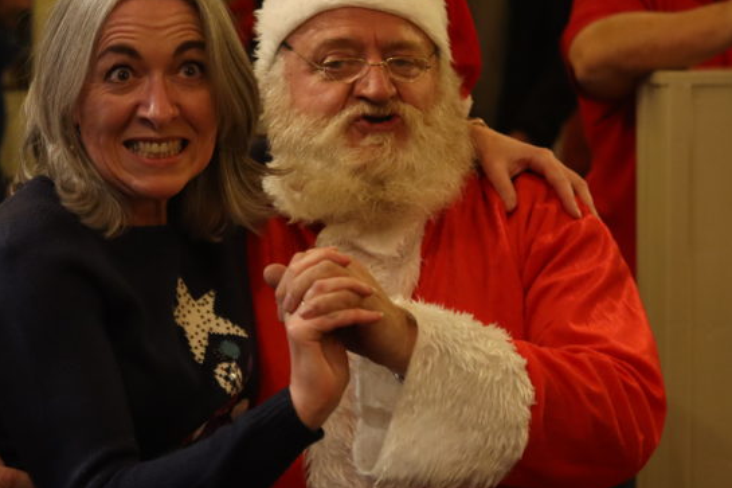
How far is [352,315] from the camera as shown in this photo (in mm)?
1556

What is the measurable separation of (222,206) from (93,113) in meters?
0.25

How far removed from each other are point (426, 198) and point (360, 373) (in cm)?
31

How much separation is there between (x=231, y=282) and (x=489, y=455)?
41 centimetres

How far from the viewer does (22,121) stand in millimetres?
1830

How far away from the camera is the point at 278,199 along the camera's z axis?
6.59 feet

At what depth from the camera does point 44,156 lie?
1751mm

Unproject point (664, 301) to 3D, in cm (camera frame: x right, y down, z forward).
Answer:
(52, 10, 251)

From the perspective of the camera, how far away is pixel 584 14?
279 centimetres

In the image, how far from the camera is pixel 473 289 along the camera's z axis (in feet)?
6.35

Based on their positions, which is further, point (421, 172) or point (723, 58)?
point (723, 58)

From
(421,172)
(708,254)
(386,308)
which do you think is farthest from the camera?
(708,254)

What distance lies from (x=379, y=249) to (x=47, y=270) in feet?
1.74

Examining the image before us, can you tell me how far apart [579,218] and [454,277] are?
0.19 meters

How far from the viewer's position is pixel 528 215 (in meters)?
1.98

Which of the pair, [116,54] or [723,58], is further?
[723,58]

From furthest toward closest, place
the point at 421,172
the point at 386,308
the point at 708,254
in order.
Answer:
1. the point at 708,254
2. the point at 421,172
3. the point at 386,308

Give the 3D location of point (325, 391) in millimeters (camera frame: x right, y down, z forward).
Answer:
(-44, 159, 1536)

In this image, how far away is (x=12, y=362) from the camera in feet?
5.21

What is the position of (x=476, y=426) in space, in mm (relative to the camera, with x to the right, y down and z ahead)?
(132, 219, 1713)

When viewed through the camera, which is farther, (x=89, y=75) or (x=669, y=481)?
(x=669, y=481)

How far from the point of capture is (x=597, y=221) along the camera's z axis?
197cm

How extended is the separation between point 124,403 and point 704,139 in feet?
4.20
